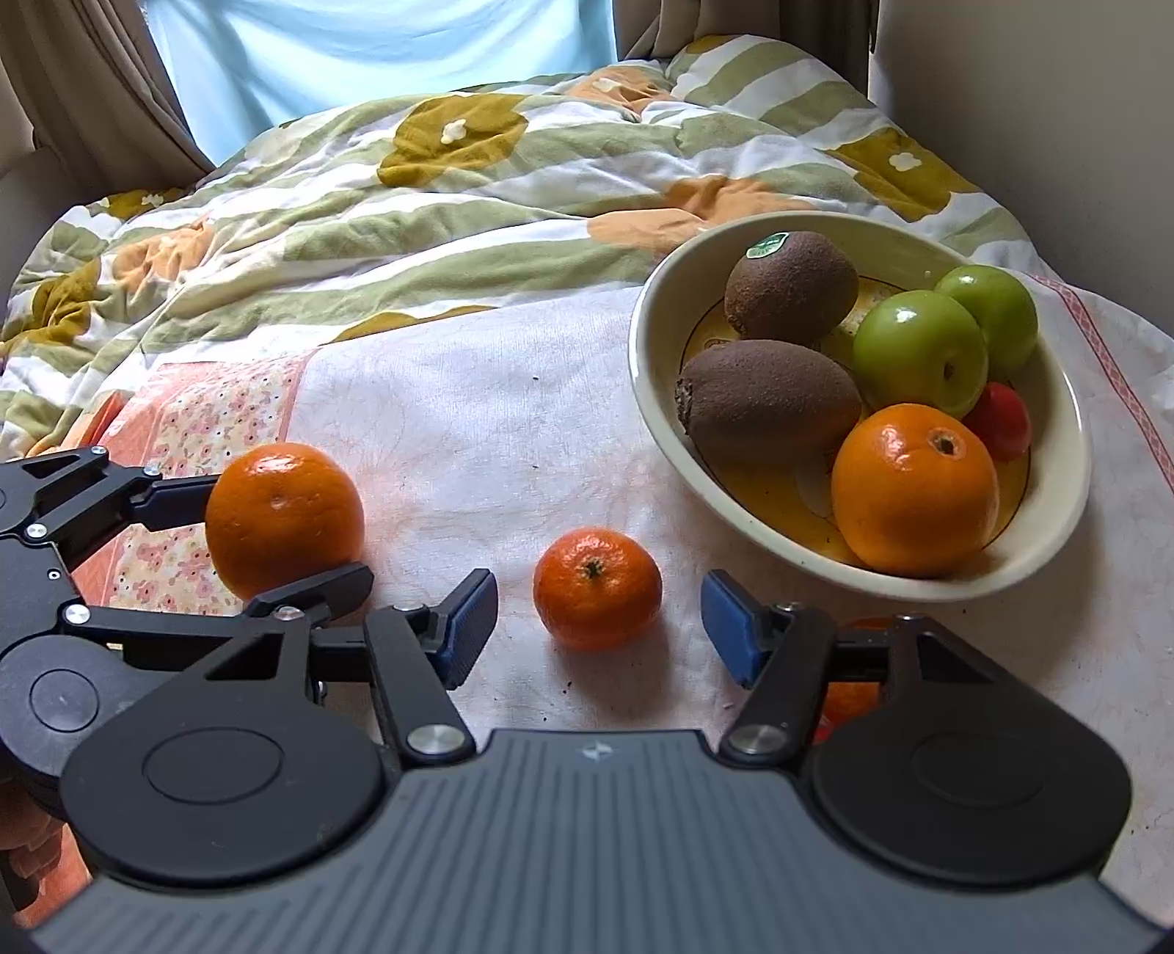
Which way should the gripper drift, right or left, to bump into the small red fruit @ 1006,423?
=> right
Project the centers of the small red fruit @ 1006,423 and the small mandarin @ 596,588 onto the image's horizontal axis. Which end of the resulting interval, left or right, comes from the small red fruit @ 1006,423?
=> right
